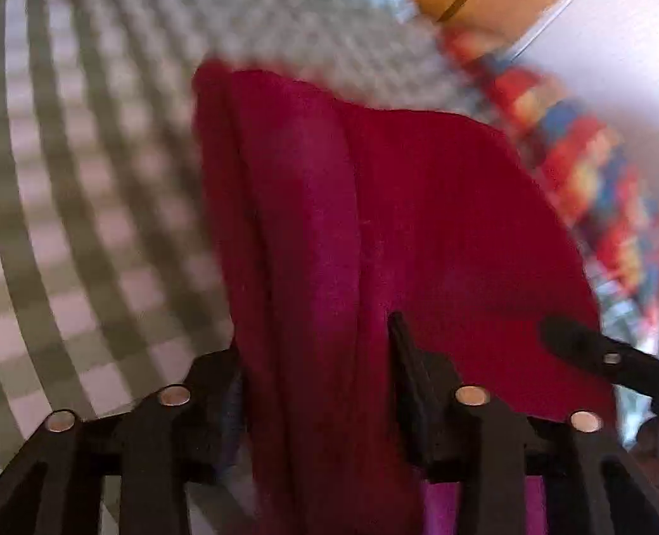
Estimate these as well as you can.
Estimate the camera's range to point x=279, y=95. 12.2 centimeters
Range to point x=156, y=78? 18.7 centimeters
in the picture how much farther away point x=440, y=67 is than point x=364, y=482 31.9 centimeters
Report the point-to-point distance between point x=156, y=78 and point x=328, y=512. 21.9 centimeters
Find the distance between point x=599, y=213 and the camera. 37.6 centimeters
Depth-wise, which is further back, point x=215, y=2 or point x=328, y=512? point x=215, y=2
